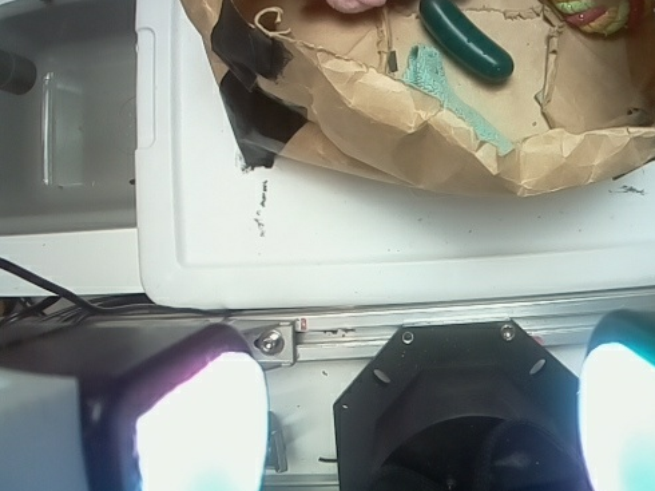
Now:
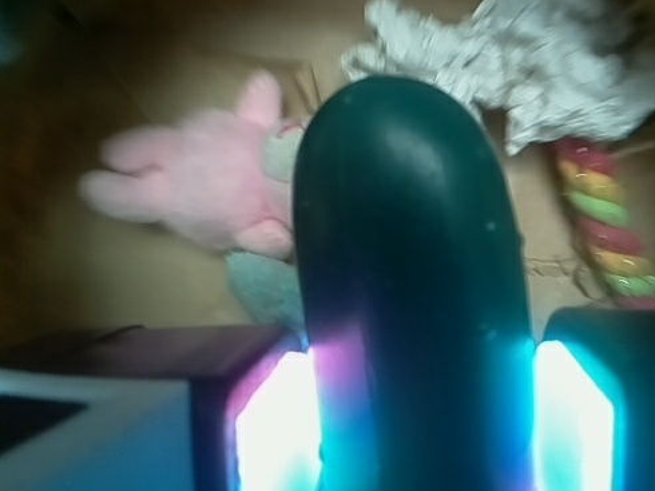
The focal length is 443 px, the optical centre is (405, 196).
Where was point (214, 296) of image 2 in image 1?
[347, 45]
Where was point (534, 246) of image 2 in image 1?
[516, 3]
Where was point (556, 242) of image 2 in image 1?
[530, 0]
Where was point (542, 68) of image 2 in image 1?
out of view
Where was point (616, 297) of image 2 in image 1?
[567, 18]
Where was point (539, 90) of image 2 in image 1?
out of view
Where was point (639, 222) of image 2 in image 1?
out of view
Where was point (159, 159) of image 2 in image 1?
out of view
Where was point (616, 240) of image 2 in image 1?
out of view
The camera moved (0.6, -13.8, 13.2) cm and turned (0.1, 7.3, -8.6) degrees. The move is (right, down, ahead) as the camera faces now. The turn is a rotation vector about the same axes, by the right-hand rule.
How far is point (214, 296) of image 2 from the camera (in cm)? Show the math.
Match in image 1: (347, 45)
Lens distortion: small
Corrected for the turn = (347, 45) rotated by (-0.1, -7.3, 8.6) degrees = (313, 31)
Shift in y = 31 - 296 = -265 px
Pixels from centre = 31 - 196 = -165 px
Depth = (focal length * move down - pixels from centre * move ahead) / shift = (443 * (-13.8) - (-165) * 13.2) / (-265) = (-6113.4 - (-2178)) / (-265) = -3935.4 / (-265) = 14.9 cm
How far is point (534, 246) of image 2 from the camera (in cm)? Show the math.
Match in image 1: (516, 3)
Lens distortion: small
Corrected for the turn = (516, 3) rotated by (-0.1, -7.3, 8.6) degrees = (484, 23)
Shift in y = 23 - 246 = -223 px
Pixels from centre = 23 - 196 = -173 px
Depth = (focal length * move down - pixels from centre * move ahead) / shift = (443 * (-13.8) - (-173) * 13.2) / (-223) = (-6113.4 - (-2283.6)) / (-223) = -3829.8 / (-223) = 17.2 cm
